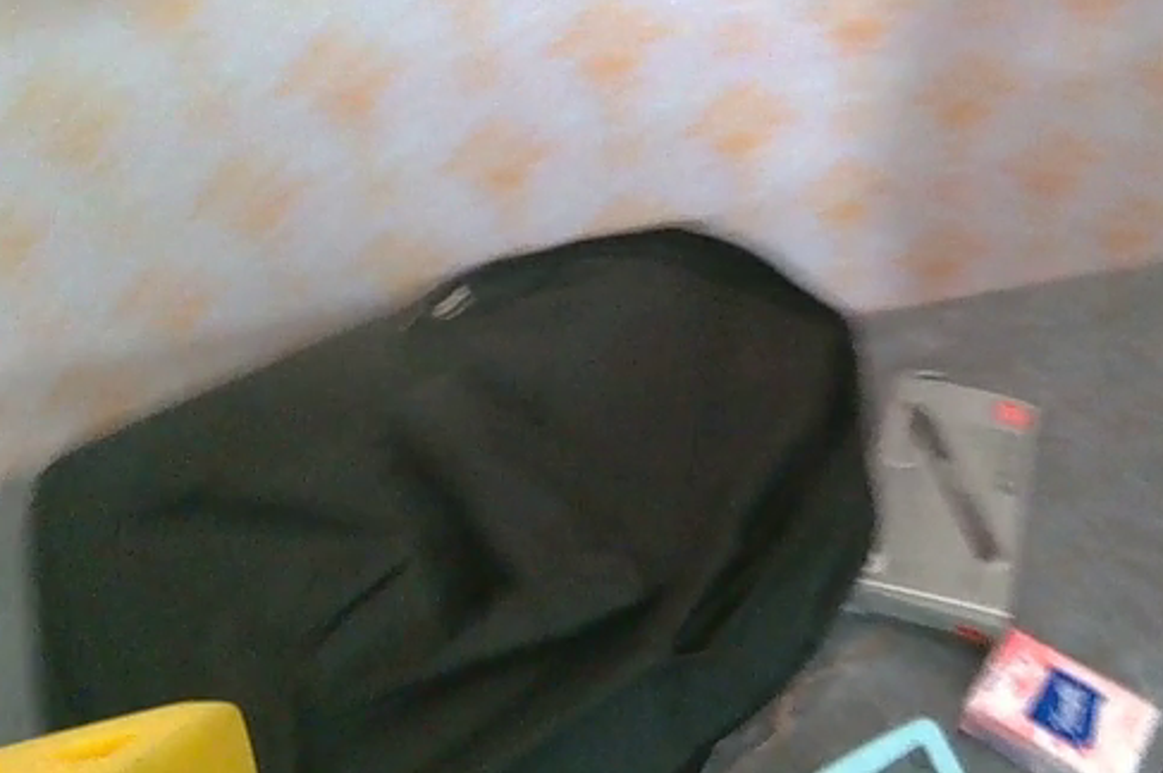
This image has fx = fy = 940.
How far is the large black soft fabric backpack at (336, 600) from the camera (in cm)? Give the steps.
Physical size ≈ 38.0 cm
Edge pixels: (29, 612), (855, 581)
Apparent size = sqrt((855 - 29)^2 + (612 - 581)^2) = 827 px
Distance from the camera = focal length * physical size / apparent size = 940 * 38.0 / 827 = 43.2 cm
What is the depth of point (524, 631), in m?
0.377
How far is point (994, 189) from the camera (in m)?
0.629
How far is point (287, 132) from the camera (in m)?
0.510
